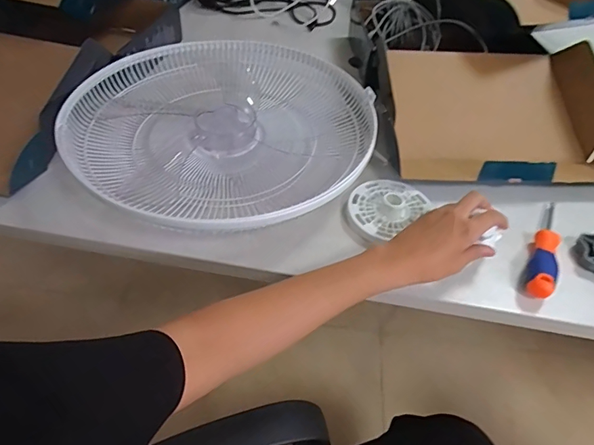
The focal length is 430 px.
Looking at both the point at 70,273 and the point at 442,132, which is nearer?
the point at 442,132

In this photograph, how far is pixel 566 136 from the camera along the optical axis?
745 mm

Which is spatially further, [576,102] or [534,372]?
[534,372]

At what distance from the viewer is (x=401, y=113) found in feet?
2.246

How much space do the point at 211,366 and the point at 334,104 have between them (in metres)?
0.474

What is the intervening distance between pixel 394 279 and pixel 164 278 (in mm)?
1245

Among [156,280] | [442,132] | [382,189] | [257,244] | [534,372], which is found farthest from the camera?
[156,280]

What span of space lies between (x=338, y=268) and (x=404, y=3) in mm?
684

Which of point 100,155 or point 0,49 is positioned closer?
point 100,155

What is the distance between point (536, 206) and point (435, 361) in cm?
81.5

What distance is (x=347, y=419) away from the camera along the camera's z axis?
43.34 inches

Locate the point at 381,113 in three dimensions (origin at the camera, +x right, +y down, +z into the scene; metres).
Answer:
(0.139, -0.179, 0.704)

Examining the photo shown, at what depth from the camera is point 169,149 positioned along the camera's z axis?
0.651m

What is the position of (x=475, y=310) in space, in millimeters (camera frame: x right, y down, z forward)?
(213, 104, 521)

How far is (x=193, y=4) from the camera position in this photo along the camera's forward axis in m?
1.126

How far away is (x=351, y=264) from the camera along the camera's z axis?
473mm

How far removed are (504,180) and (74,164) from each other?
0.601m

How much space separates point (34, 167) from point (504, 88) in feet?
2.598

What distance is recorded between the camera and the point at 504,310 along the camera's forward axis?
0.517 meters

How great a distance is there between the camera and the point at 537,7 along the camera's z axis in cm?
100.4

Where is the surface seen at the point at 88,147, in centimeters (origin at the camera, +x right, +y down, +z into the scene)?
(-30.0, -10.8, 60.8)

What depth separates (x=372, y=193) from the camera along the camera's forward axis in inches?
24.28

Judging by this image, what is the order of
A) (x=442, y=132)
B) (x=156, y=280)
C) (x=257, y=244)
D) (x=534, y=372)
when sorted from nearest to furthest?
(x=257, y=244) < (x=442, y=132) < (x=534, y=372) < (x=156, y=280)
